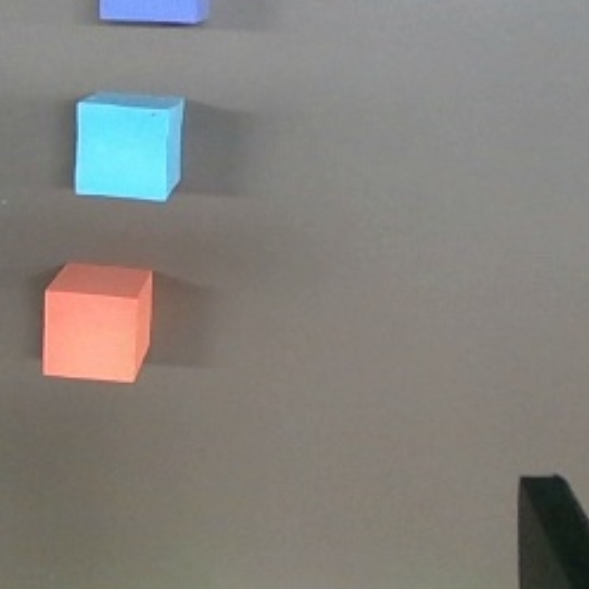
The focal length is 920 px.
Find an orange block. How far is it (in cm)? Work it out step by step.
Position in the image: (96, 305)
Endpoints: (94, 377), (100, 266)
Span in the image = sqrt((100 - 94)^2 + (377 - 266)^2) = 111 px
Physical span ≈ 7.7 cm
Distance from the camera = focal length * physical span / span in the image = 920 * 7.7 / 111 = 63.8 cm
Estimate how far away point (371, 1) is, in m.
0.614
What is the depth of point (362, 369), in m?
0.669
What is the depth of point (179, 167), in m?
0.631
